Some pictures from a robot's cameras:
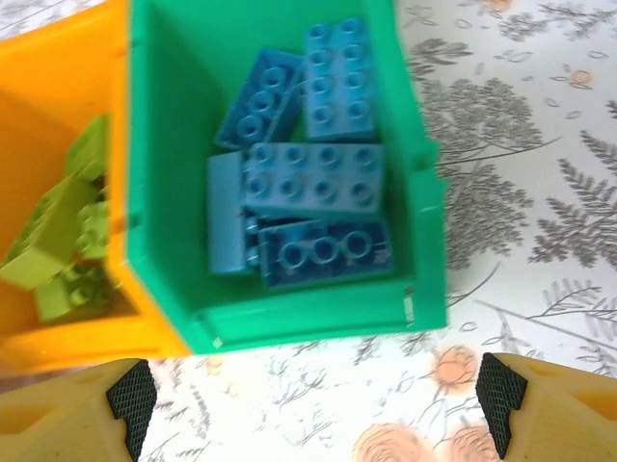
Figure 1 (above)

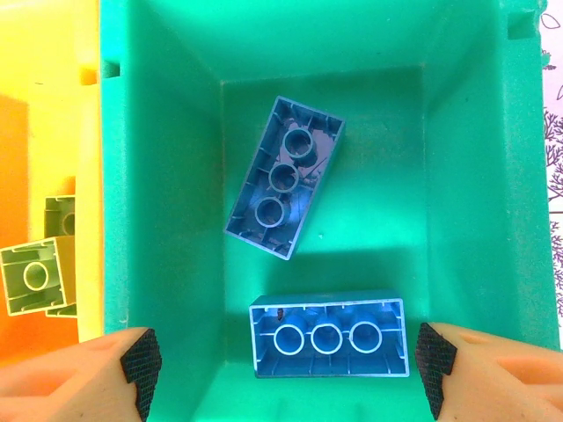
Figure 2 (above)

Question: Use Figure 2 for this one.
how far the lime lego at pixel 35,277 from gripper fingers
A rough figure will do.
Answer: 13 centimeters.

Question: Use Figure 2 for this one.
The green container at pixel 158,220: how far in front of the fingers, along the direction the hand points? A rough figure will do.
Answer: 3 centimeters.

